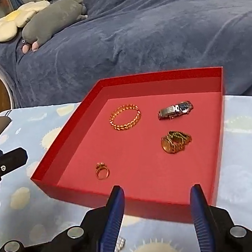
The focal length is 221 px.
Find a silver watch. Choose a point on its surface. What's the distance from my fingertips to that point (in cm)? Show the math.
Where the fingertips would meet: at (158, 193), depth ~ 12.9 cm
Silver watch: at (176, 110), depth ~ 33.4 cm
Ahead = object depth - fingertip depth = 33.4 - 12.9 = 20.5 cm
Right of the fingertips ~ 2.9 cm
Down from the fingertips ~ -7.1 cm
Straight-line distance = sqrt(ahead**2 + right**2 + down**2) = sqrt(20.5**2 + 2.9**2 + (-7.1)**2) = 21.9 cm
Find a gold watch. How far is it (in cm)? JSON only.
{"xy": [175, 142], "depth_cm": 29.6}
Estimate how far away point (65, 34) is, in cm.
98.5
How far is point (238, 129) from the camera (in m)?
0.30
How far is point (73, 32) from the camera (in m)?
0.96
